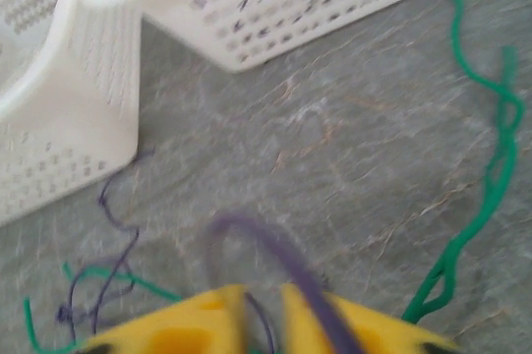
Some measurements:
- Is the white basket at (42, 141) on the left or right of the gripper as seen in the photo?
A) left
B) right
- A
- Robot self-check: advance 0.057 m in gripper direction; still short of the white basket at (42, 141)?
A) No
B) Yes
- B
